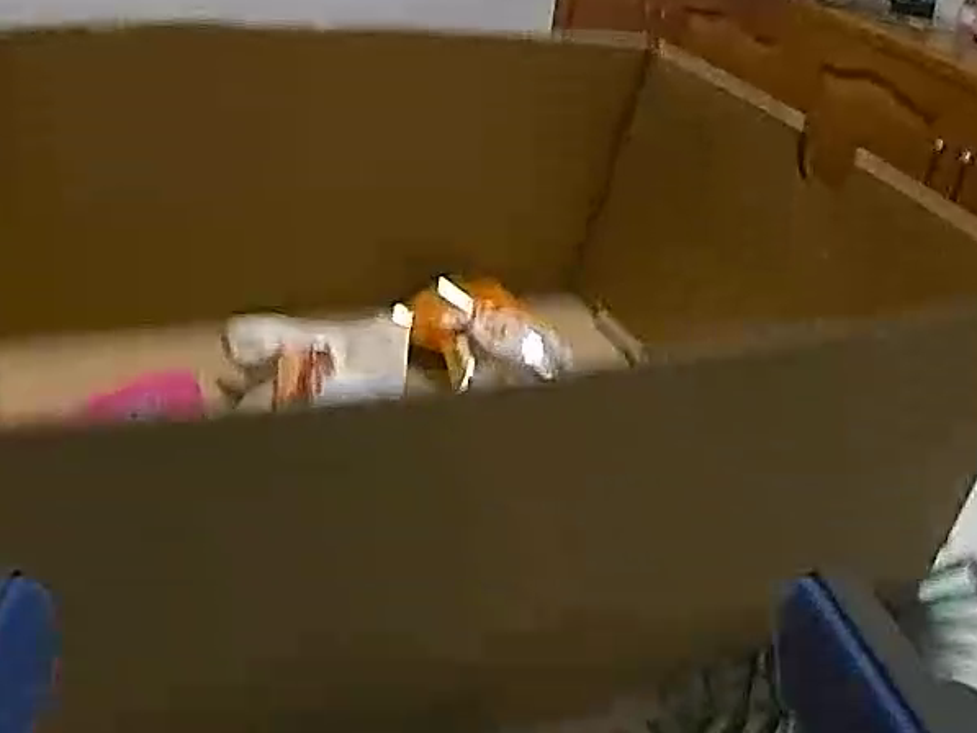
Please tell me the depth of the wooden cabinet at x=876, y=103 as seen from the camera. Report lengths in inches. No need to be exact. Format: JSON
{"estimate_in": 61}
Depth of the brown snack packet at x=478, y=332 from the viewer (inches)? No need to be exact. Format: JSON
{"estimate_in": 16}
